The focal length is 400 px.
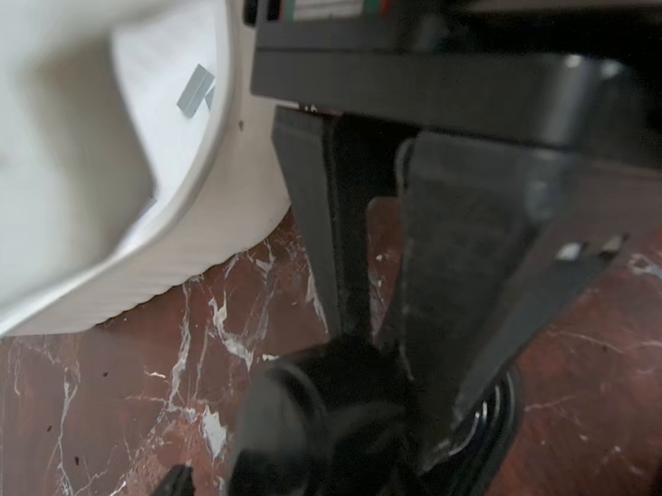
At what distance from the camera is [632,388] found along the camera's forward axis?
0.116 m

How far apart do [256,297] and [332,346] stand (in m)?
0.108

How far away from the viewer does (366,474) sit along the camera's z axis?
0.259 feet

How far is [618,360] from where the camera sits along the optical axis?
11.9cm

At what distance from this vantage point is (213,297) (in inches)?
8.10

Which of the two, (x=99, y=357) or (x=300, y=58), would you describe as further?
(x=99, y=357)

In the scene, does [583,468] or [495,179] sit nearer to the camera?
[495,179]

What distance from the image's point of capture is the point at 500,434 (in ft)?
0.350

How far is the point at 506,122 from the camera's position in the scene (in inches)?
1.99

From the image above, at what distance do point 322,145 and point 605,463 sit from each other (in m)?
0.111

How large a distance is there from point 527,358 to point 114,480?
228mm

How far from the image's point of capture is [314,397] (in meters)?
0.076

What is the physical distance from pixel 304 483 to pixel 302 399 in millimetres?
14

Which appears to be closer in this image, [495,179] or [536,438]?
[495,179]

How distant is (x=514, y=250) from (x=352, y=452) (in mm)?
45

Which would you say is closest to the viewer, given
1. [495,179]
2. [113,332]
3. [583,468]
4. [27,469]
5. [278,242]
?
[495,179]

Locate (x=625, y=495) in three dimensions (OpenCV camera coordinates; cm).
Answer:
(7.6, 6.1, 11.3)

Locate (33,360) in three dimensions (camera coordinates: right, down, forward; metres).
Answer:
(-0.239, 0.085, 0.300)

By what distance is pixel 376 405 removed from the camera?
81mm

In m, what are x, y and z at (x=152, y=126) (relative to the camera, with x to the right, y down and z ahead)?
(-0.119, -0.076, 0.259)

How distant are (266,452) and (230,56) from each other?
11.5 centimetres

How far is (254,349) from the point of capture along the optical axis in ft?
0.608

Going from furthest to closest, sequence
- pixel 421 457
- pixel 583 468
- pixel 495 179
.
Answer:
pixel 583 468 > pixel 421 457 > pixel 495 179
